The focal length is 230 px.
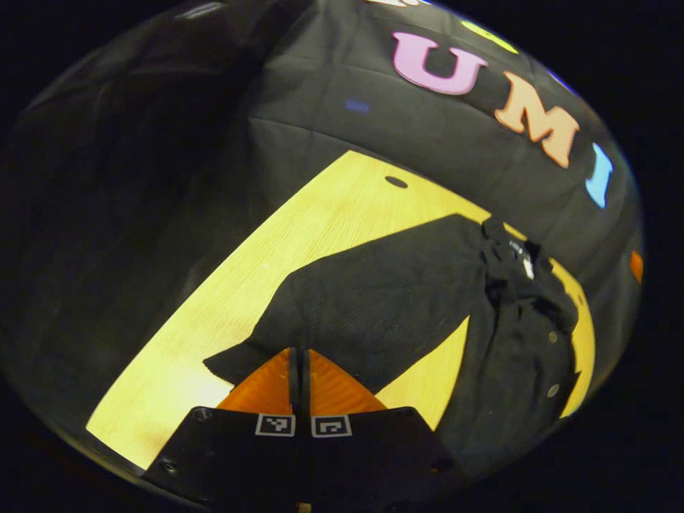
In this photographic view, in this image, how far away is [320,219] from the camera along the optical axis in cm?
25.2

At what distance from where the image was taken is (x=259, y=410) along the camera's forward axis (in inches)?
2.47

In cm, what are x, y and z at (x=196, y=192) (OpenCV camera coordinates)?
(-39.8, -20.8, 50.9)

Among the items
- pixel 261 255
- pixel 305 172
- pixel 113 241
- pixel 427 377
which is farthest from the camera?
pixel 305 172

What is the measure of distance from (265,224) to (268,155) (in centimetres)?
62.9

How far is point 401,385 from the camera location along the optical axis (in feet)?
0.450

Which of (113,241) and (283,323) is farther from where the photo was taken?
(113,241)

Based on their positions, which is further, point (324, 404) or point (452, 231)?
point (452, 231)

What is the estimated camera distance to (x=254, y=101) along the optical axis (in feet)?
1.825

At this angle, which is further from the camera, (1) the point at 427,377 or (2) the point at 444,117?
(2) the point at 444,117

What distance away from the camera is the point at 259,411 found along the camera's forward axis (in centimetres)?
6.2

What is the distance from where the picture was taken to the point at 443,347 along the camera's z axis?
0.172 metres

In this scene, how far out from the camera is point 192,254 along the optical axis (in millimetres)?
577

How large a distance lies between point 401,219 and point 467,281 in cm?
13.2

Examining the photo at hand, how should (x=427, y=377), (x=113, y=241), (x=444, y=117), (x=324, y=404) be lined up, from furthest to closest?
(x=444, y=117) > (x=113, y=241) > (x=427, y=377) > (x=324, y=404)

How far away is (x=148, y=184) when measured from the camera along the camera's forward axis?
1.087ft

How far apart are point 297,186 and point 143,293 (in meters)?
0.647

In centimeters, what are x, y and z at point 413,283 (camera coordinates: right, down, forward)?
(7.3, 3.0, 21.8)

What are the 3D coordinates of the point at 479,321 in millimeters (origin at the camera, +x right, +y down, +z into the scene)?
(150, 76, 199)

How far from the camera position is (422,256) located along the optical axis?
258mm

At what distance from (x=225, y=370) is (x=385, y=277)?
0.163m

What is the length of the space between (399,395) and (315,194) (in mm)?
274

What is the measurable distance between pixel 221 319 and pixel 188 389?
0.061 m
